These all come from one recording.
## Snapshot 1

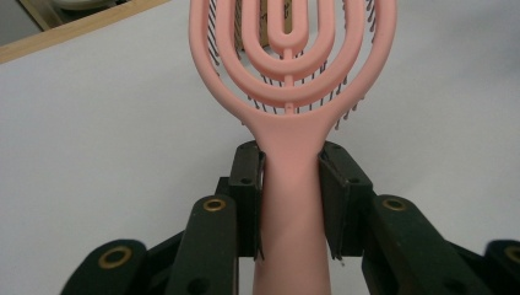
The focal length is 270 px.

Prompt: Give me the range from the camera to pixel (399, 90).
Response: Around 0.230 metres

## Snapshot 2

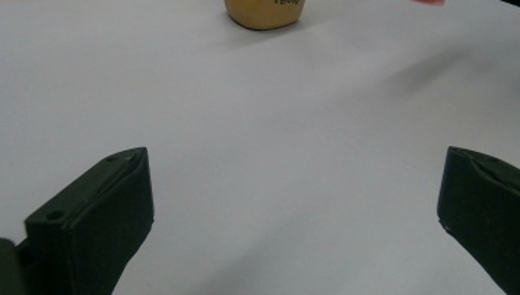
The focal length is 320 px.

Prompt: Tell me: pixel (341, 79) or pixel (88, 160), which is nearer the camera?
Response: Pixel (88, 160)

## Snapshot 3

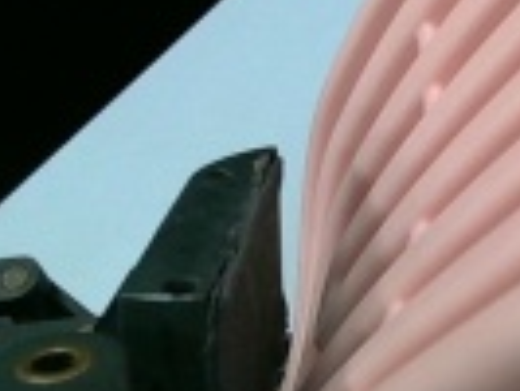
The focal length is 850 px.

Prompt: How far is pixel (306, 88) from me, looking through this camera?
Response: Around 0.411 metres

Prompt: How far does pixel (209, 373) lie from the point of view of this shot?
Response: Around 0.076 metres

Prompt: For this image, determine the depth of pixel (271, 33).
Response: Around 0.475 metres

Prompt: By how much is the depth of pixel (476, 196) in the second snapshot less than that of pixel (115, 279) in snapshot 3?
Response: 0.321 metres

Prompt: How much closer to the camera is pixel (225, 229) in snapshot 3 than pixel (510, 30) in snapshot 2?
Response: 0.323 metres

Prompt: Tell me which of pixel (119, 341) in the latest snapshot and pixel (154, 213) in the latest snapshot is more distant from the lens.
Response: Pixel (154, 213) in the latest snapshot

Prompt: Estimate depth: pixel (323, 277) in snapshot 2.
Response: Around 0.152 metres

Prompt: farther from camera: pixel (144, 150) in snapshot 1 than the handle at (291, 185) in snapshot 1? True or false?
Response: True

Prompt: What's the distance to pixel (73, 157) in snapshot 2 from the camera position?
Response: Around 0.185 metres

